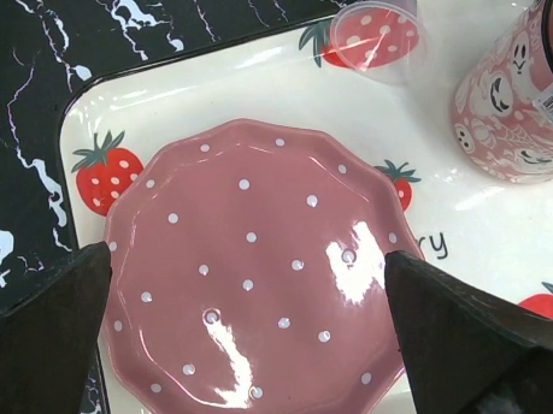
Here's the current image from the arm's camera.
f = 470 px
Input: how far away is the pink cup from the gripper's fingertips in x, y and z? use cm and camera axes x forward, y right, z down, measuring from the fingertips.
Output: [4.8, 12.6, -5.7]
